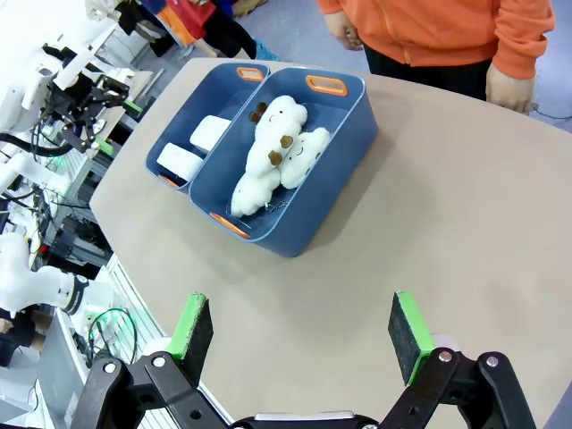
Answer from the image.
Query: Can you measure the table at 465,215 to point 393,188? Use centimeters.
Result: 10.8
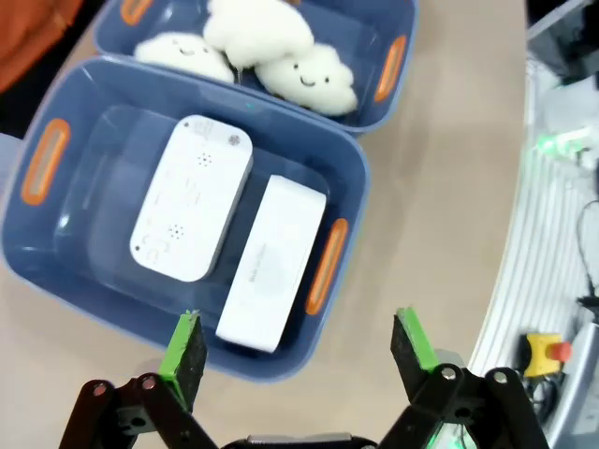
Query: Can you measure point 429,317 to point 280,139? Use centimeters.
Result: 24.9
